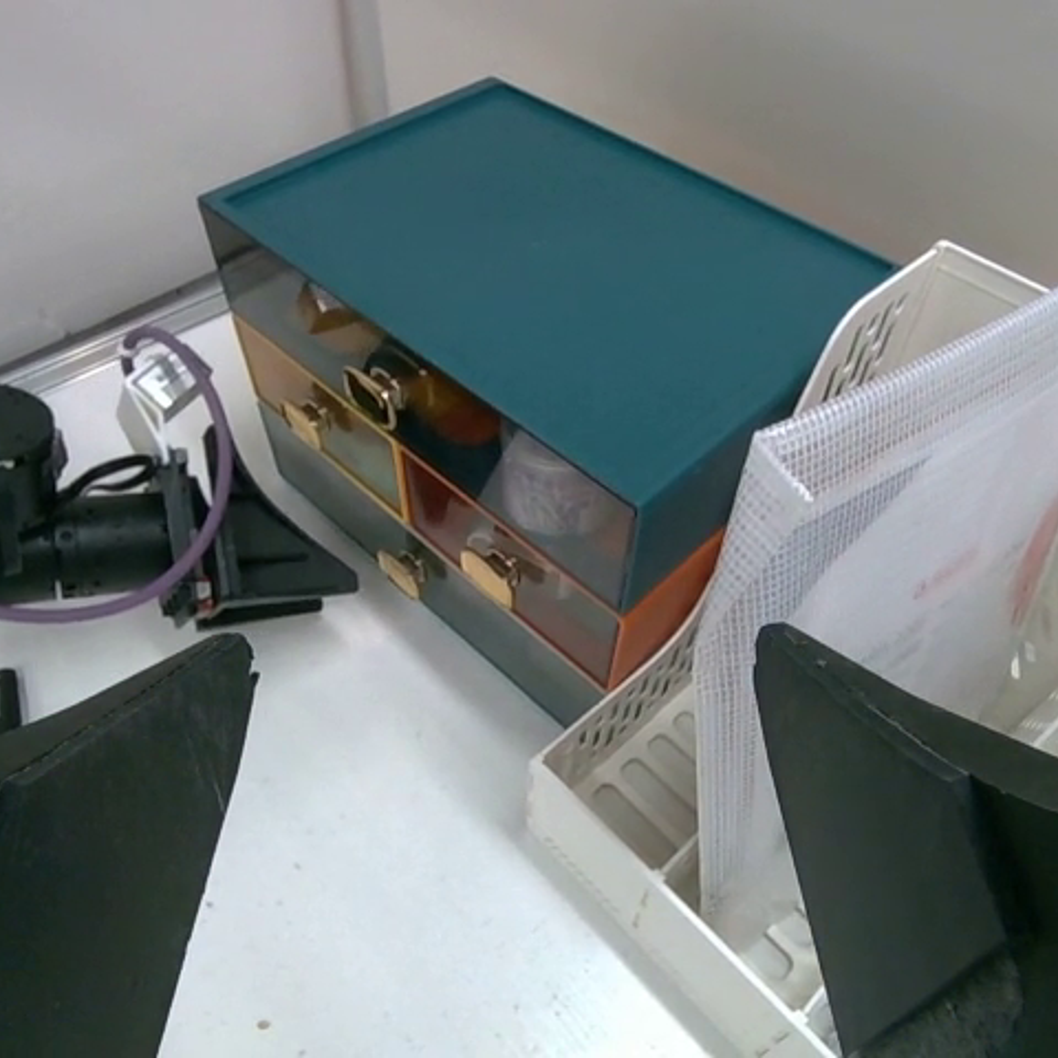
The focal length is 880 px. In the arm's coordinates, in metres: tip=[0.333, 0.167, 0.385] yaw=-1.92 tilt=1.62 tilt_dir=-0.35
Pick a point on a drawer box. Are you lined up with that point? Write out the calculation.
Drawer box: pixel (576, 320)
Spot straight below the gripper: (495, 921)
Gap right in the picture ≈ 0.033 m
Gap up in the picture ≈ 0.275 m
Picture right, in the arm's axes = (cos(yaw), sin(yaw)) = (cos(-1.92), sin(-1.92)) = (-0.342, -0.940)
Picture up, in the arm's axes = (-sin(yaw), cos(yaw)) = (0.940, -0.342)
Move = gap right · picture right + gap up · picture up = 0.033 · (-0.342, -0.940) + 0.275 · (0.940, -0.342) = (0.247, -0.125) m
New position = tip + move = (0.333, 0.167) + (0.247, -0.125) = (0.580, 0.042) m
Length of the move = √(0.247² + (-0.125)²) = 0.277 m
Lined up (within 0.02 m)? 0.277 ≥ 0.02, so no
